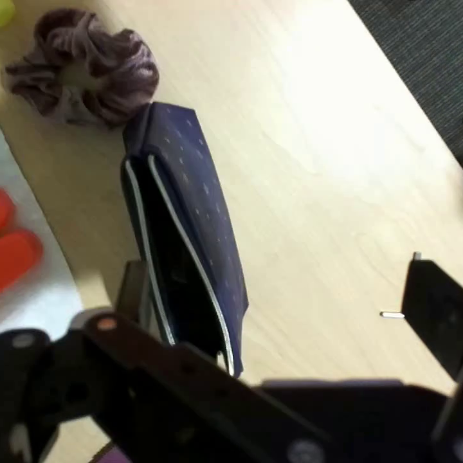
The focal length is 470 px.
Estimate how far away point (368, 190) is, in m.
0.379
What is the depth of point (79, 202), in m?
0.386
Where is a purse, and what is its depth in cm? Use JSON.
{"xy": [170, 161], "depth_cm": 25.7}
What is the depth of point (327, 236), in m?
0.390
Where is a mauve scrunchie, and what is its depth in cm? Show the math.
Pixel: (73, 39)
Endpoints: (53, 118), (112, 34)
Apparent span = √((112 − 53)² + (118 − 34)²) = 103 px
Physical span ≈ 7.5 cm
Distance from the camera = focal length × physical span ÷ apparent span = 470 × 7.5 ÷ 103 = 34.2 cm
